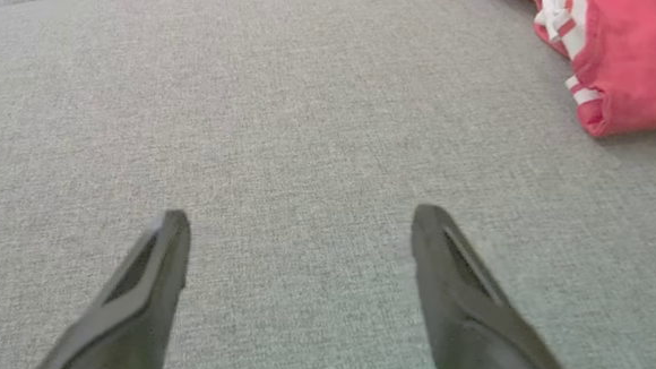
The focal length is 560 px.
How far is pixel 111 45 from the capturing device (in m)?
0.313

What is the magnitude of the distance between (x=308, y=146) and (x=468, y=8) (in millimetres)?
163

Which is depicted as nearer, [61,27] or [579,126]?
[579,126]

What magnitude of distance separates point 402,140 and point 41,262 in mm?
147

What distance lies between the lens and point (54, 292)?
18.3 centimetres

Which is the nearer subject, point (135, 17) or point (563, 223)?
point (563, 223)

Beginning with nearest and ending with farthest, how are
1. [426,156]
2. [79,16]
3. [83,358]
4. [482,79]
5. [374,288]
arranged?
[83,358] → [374,288] → [426,156] → [482,79] → [79,16]

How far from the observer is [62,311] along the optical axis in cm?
17.8

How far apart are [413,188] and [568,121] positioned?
81 millimetres

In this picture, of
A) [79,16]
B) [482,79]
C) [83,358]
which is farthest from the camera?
[79,16]

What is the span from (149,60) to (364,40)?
4.58 inches

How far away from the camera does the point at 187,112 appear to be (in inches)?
9.97

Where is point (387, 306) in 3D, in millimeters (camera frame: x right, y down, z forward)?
(19, 39, 179)

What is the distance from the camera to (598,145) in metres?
0.231

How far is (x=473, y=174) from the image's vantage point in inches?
8.62

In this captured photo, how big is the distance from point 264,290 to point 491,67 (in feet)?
0.546

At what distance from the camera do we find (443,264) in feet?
0.305

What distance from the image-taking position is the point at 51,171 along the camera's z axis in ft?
0.744

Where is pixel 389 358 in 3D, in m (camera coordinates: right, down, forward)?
(0.018, 0.052, 0.167)

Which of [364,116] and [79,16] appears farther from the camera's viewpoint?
[79,16]

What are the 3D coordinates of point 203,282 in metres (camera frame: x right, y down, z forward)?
(-0.042, 0.033, 0.185)

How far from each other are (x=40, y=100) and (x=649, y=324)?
0.893ft

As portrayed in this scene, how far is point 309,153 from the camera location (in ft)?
0.754
